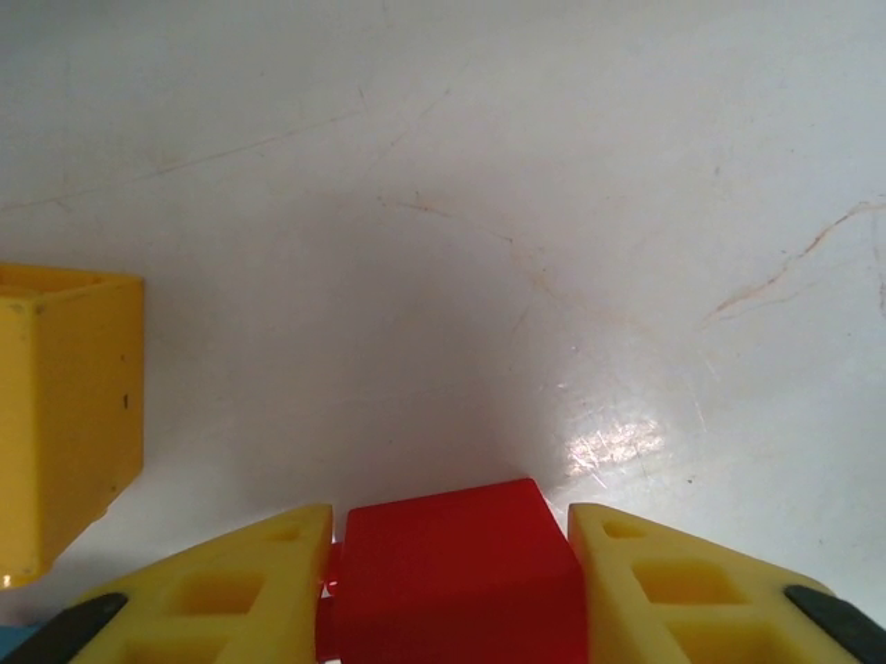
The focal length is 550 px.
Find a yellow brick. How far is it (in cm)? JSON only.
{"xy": [72, 335], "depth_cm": 7.6}
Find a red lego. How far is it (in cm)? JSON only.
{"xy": [460, 577], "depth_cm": 7.2}
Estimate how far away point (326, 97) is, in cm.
9.4
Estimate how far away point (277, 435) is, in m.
0.105
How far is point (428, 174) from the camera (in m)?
0.098
